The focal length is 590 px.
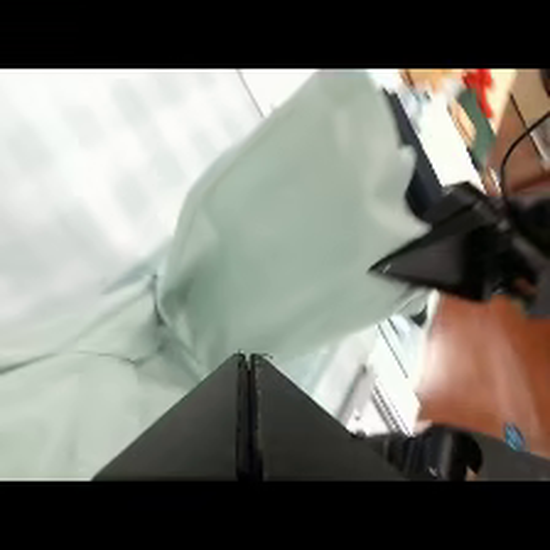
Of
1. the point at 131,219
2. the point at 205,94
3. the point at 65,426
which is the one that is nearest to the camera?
the point at 65,426

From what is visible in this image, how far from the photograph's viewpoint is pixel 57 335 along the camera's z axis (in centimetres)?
48.6

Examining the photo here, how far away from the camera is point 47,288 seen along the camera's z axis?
1.612 feet

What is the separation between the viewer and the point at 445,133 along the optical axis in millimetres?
1497

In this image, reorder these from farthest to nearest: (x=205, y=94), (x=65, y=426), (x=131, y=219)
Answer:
(x=205, y=94), (x=131, y=219), (x=65, y=426)

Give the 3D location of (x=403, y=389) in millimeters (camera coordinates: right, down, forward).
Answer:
(234, 166, 937)

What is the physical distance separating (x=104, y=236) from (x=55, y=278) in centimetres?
7.1

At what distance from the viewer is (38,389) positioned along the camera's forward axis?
1.516 ft

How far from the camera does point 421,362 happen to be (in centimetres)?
101.6

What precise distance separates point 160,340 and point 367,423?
15.05 inches

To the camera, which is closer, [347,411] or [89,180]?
[89,180]

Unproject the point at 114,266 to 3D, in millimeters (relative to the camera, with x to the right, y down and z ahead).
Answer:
(-133, -17, 552)

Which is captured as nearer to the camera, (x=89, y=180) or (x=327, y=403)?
(x=89, y=180)

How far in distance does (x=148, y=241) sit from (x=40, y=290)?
5.40 inches

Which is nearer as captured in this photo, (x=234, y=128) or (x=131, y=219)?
(x=131, y=219)

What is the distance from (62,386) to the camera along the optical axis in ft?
1.571

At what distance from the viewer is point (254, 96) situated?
82.6 cm

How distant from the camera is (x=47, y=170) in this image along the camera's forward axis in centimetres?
52.1

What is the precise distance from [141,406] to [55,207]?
0.191 meters

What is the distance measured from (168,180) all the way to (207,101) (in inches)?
6.13

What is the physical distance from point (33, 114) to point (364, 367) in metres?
0.561

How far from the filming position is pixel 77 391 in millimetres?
488

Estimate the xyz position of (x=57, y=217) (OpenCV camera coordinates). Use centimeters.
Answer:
(-17.3, -5.9, 51.5)
